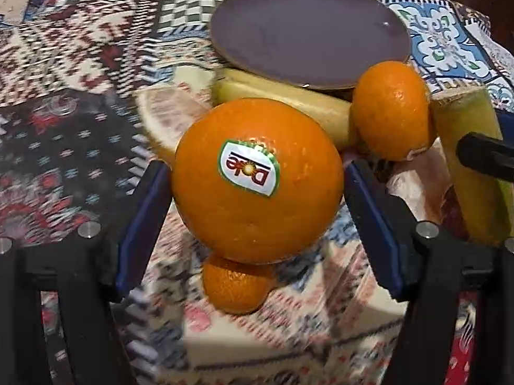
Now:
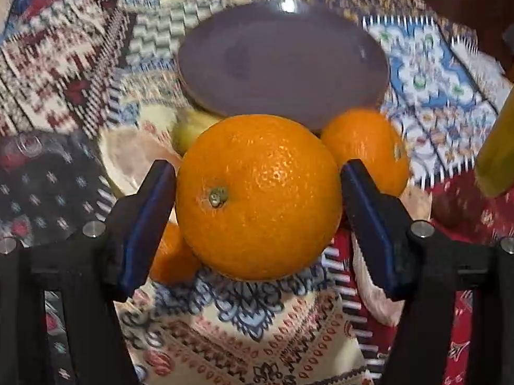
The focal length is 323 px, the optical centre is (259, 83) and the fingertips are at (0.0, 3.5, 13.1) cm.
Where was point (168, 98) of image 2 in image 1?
[203, 62]
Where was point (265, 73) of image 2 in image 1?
[295, 41]
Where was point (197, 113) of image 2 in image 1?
[233, 73]
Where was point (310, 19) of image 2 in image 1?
out of view
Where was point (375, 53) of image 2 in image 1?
[398, 23]
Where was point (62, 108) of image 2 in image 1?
[95, 70]
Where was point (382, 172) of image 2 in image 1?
[415, 112]
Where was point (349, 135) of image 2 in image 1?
[382, 85]
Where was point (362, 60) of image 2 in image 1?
[386, 28]
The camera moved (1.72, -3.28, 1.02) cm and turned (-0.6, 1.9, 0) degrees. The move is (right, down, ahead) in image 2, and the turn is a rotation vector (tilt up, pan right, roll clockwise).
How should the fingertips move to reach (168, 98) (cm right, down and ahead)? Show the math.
In image 1: (203, 62)
Lens distortion: small
Without the rotation = (203, 62) rotated by (0.6, -1.9, 0) degrees = (192, 58)
Shift in y = 58 − 98 = -40 px
Pixels from centre = 58 − 83 = -25 px
Depth = (focal length × move down − pixels from centre × move ahead) / shift = (323 × (-3.28) − (-25) × 1.02) / (-40) = (-1059.44 − (-25.5)) / (-40) = -1033.94 / (-40) = 25.8 cm
Right of the camera ≈ -7.5 cm
Down from the camera ≈ 1.2 cm
Offset = (right, down, depth) − fingertips = (-7.5, 1.2, 25.8) − (0.0, 3.5, 13.1) = (-7.5, -2.3, 12.7) cm
Would the fingertips close on that exact spot? no
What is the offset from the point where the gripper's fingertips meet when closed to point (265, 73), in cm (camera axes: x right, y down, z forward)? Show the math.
In image 1: (295, 41)
Lens distortion: small
Without the rotation = (295, 41) rotated by (0.6, -1.9, 0) degrees = (284, 38)
Shift in y = 38 − 73 = -35 px
Pixels from centre = 38 − 83 = -45 px
Depth = (focal length × move down − pixels from centre × move ahead) / shift = (323 × (-3.28) − (-45) × 1.02) / (-35) = (-1059.44 − (-45.9)) / (-35) = -1013.54 / (-35) = 29.0 cm
Right of the camera = (x − centre x) × depth / focal length = (265 − 259) × 29.0 / 323 = 0.5 cm
Down from the camera = (y − centre y) × depth / focal length = (73 − 83) × 29.0 / 323 = -0.9 cm
Offset = (right, down, depth) − fingertips = (0.5, -0.9, 29.0) − (0.0, 3.5, 13.1) = (0.5, -4.4, 15.9) cm
Would the fingertips close on that exact spot? no
